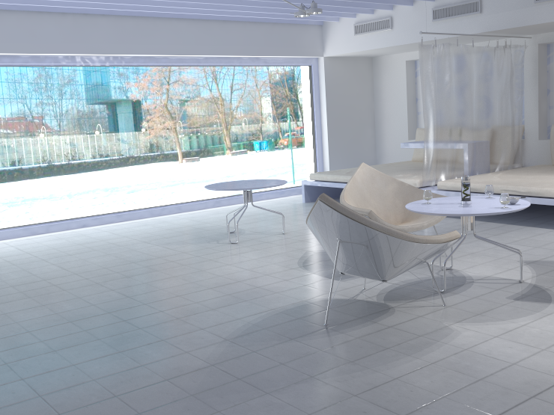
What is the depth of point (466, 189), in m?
4.486
